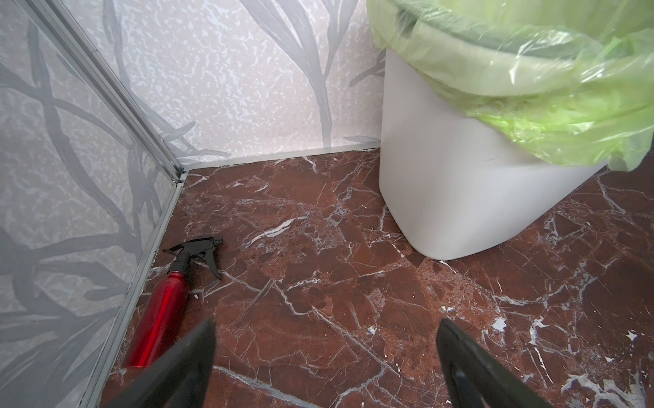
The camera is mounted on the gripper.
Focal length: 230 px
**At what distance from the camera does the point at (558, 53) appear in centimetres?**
11.7 centimetres

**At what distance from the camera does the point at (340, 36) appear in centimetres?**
40.9 centimetres

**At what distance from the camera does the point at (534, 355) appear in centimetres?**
29.1 centimetres

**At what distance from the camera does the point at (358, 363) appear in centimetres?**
30.1 centimetres

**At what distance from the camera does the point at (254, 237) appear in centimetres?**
42.5 centimetres

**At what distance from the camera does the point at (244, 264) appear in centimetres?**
39.7 centimetres

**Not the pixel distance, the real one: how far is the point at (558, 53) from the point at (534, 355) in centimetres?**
33.9 centimetres

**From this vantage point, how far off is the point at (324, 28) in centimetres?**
39.9 centimetres

